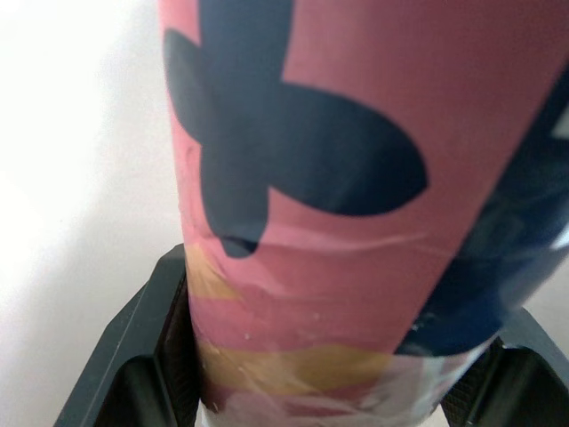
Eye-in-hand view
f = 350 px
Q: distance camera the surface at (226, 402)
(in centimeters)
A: 6.5 cm
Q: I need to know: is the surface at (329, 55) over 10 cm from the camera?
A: No
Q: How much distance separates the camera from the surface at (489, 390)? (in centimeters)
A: 6.4 cm
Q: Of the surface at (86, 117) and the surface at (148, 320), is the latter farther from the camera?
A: No
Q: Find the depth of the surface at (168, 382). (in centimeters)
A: 6.1 cm
